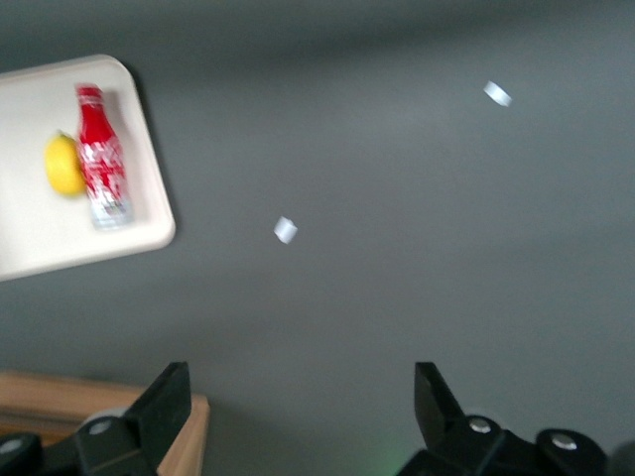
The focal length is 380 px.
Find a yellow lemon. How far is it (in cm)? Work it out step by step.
Location: (64, 176)
Edges: (56, 136), (69, 195)
Size in pixels = sqrt((69 - 56)**2 + (195 - 136)**2) = 60 px
True size ~ 7.8 cm
Distance = focal length * true size / size in pixels = 380 * 7.8 / 60 = 49.4 cm
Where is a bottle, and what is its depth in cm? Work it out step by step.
Location: (100, 153)
Edges: (88, 84), (113, 227)
Size in pixels = sqrt((113 - 88)**2 + (227 - 84)**2) = 145 px
True size ~ 19.7 cm
Distance = focal length * true size / size in pixels = 380 * 19.7 / 145 = 51.6 cm
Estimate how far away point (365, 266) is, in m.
0.606
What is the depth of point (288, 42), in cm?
53.3
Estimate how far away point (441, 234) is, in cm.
60.3
